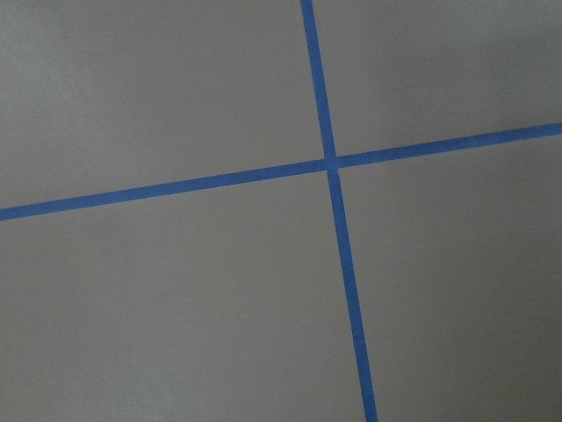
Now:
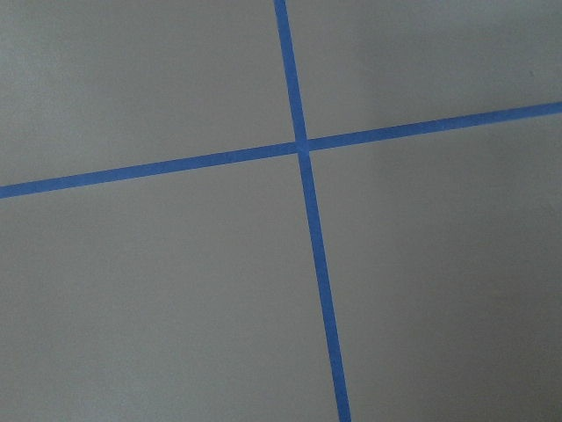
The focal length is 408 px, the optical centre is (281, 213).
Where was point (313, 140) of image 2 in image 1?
[341, 157]
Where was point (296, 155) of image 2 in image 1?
[325, 172]
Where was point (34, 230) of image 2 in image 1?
[69, 246]
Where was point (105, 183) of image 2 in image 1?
[137, 200]
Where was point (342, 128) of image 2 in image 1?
[371, 145]
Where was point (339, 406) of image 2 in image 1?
out of view
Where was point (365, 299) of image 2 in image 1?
[394, 316]
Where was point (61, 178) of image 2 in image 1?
[95, 195]
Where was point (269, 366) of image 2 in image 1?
[297, 381]
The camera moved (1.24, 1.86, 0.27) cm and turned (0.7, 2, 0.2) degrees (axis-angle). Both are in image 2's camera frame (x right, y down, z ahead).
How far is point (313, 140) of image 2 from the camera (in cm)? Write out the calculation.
Match in image 1: (341, 157)
Lens distortion: small
Corrected for the turn = (341, 157) rotated by (-0.7, -2, -0.2) degrees = (326, 162)
Parallax in y = 162 - 140 = 22 px
Pixels from centre = 162 - 213 = -51 px
Depth = (focal length × move down - pixels from centre × move ahead) / parallax = (408 × 1.86 - (-51) × 0.27) / 22 = (758.88 - (-13.77)) / 22 = 772.65 / 22 = 35.1 cm
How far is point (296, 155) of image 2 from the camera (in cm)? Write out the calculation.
Match in image 1: (325, 172)
Lens distortion: small
Corrected for the turn = (325, 172) rotated by (-0.7, -2, -0.2) degrees = (310, 177)
Parallax in y = 177 - 155 = 22 px
Pixels from centre = 177 - 213 = -36 px
Depth = (focal length × move down - pixels from centre × move ahead) / parallax = (408 × 1.86 - (-36) × 0.27) / 22 = (758.88 - (-9.72)) / 22 = 768.6 / 22 = 34.9 cm
